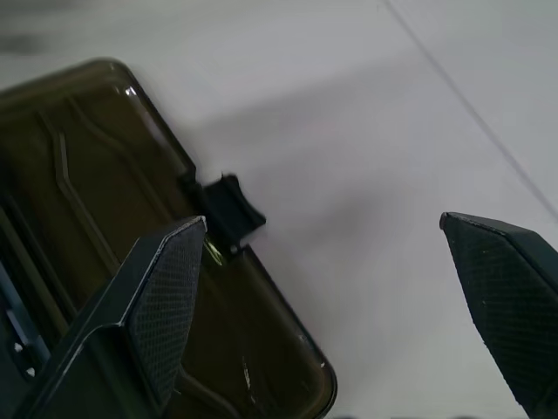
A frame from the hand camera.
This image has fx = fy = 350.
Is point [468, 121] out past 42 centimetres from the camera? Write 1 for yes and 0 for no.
0
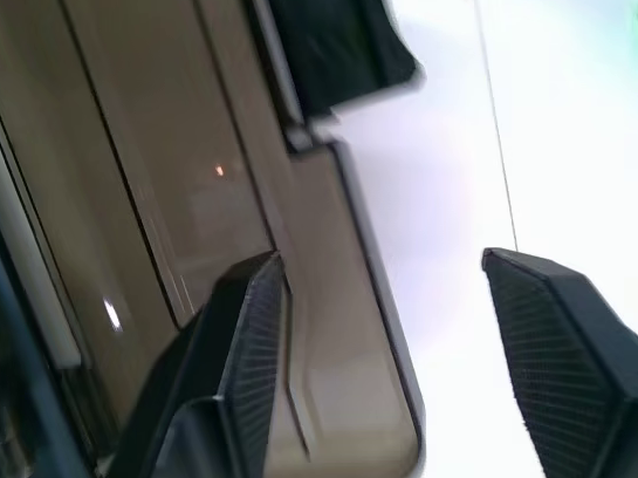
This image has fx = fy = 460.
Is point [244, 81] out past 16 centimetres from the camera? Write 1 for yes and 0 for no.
0
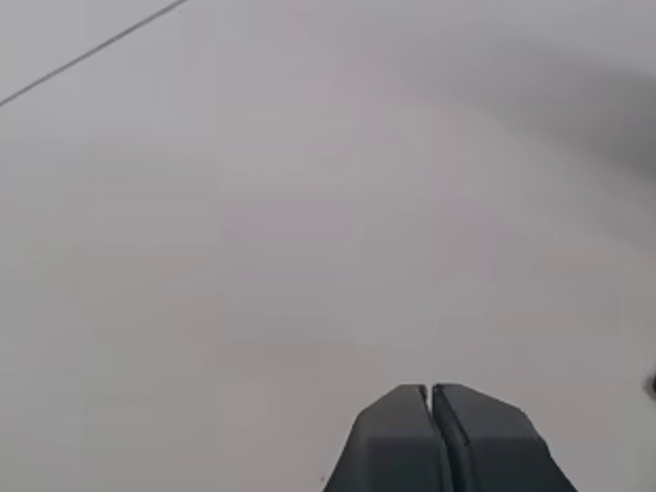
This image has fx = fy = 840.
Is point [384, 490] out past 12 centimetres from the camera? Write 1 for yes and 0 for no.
0
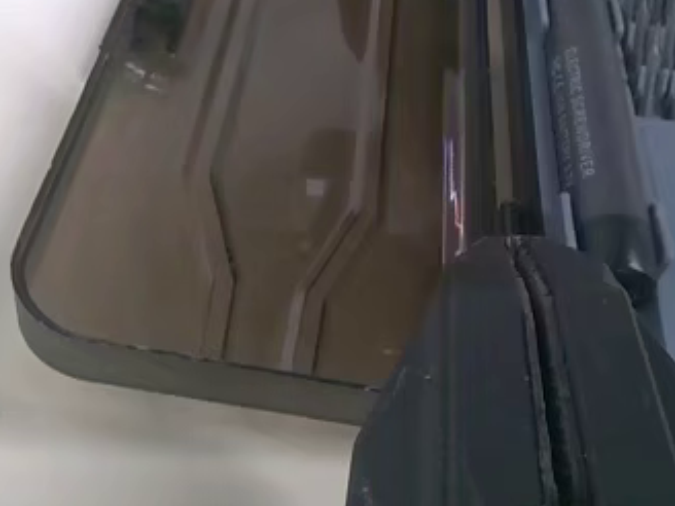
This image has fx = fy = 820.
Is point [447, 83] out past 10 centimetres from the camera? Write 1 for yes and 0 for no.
1
